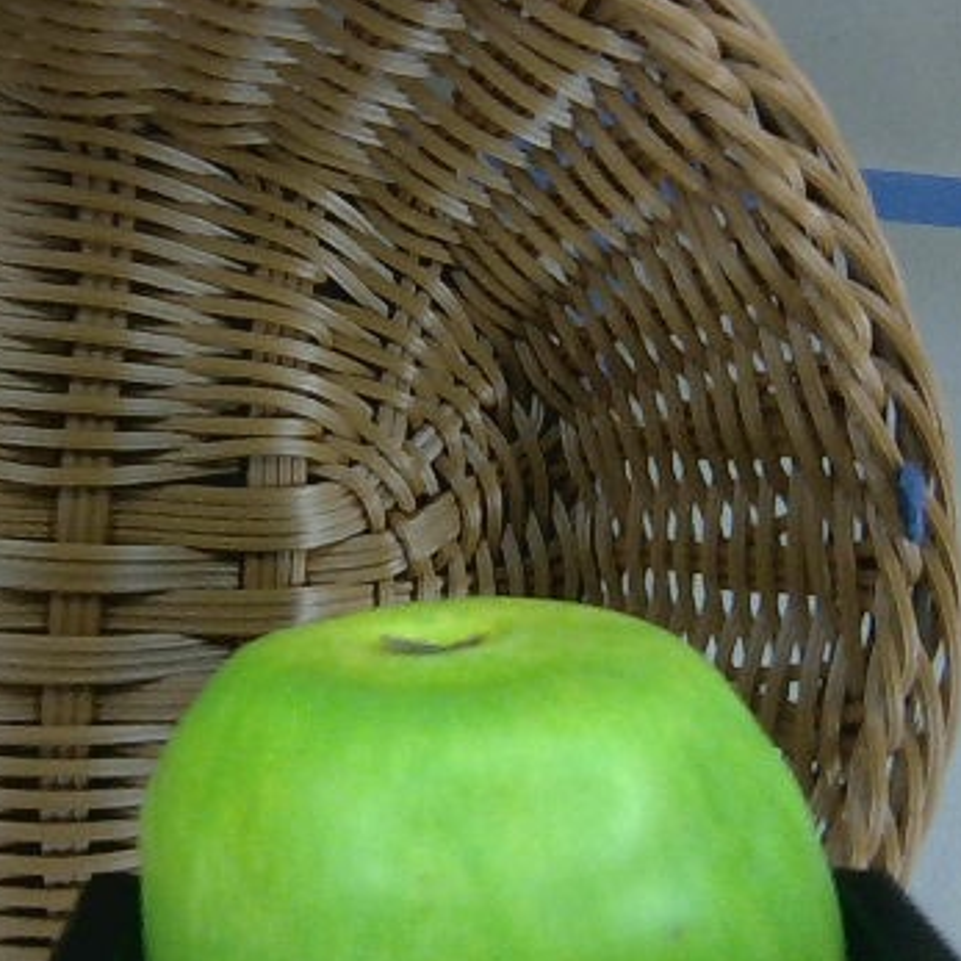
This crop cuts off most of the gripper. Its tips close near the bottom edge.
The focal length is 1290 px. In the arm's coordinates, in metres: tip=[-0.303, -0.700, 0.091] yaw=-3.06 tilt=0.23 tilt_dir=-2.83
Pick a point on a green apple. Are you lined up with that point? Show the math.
Green apple: at (488, 876)
Going straight down, the gripper lands at: (479, 920)
Gap right in the image ≈ -0.008 m
Gap up in the image ≈ 0.019 m
Image right, in the arm's axes = (cos(yaw), sin(yaw)) = (cos(-3.06), sin(-3.06)) = (-0.997, -0.082)
Image up, in the arm's axes = (-sin(yaw), cos(yaw)) = (0.082, -0.997)
Move = gap right * image right + gap up * image up = -0.008 * (-0.997, -0.082) + 0.019 * (0.082, -0.997) = (0.010, -0.018) m
New position = tip + move = (-0.303, -0.700) + (0.010, -0.018) = (-0.293, -0.718) m
Length of the move = sqrt(0.010^2 + (-0.018)^2) = 0.021 m
Lined up (within 0.02 m)? 0.021 >= 0.02, so no
